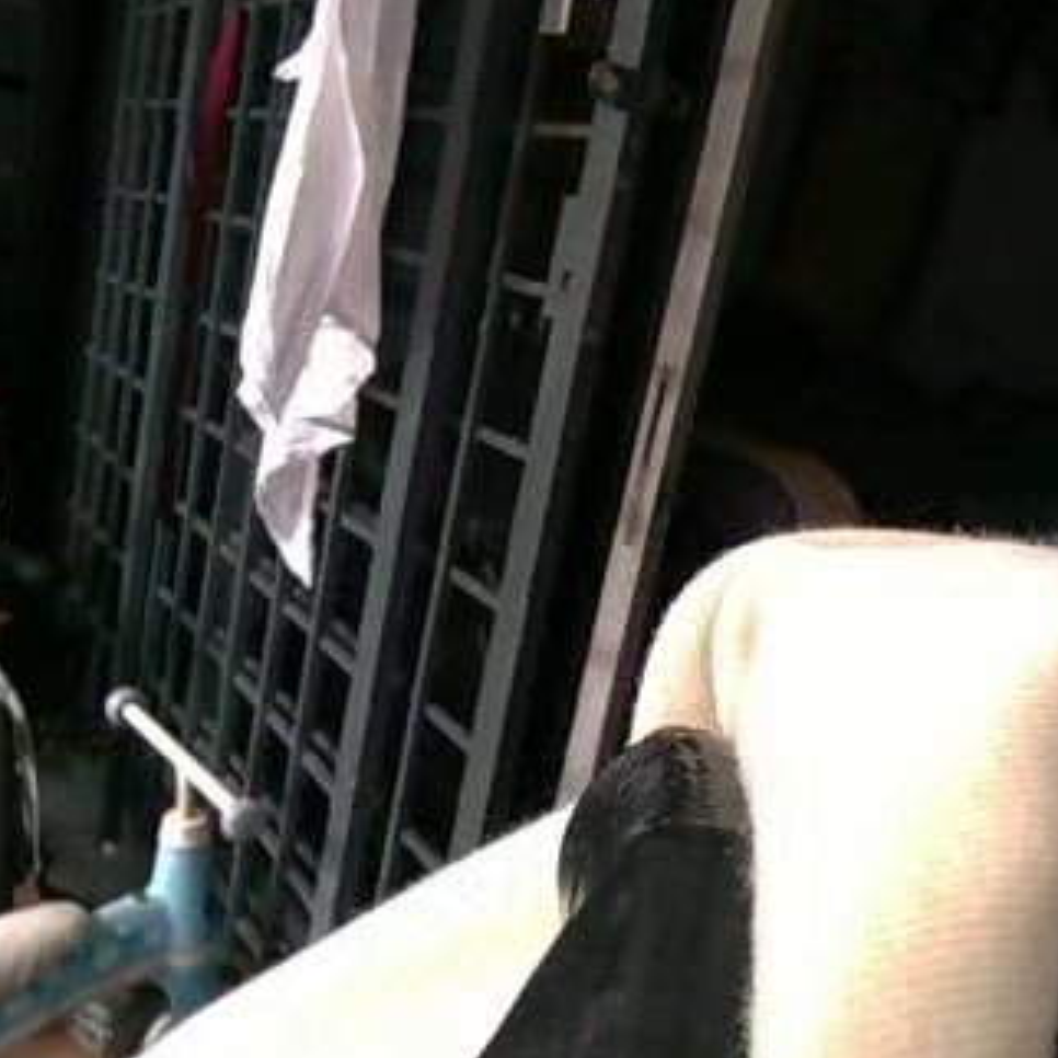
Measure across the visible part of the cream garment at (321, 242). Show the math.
Actual span ≈ 9.6 cm
Edges: (260, 235), (377, 249)
Span in the image = √((377 − 260)² + (249 − 235)²) = 118 px
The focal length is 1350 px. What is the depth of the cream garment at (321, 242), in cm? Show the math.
Distance = focal length × actual span ÷ span in the image = 1350 × 9.6 ÷ 118 = 109.8 cm
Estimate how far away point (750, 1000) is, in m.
0.062
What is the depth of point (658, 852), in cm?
6.9
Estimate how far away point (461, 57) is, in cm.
117.7
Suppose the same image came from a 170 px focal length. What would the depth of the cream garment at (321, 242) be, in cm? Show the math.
Distance = focal length × actual span ÷ span in the image = 170 × 9.6 ÷ 118 = 13.8 cm
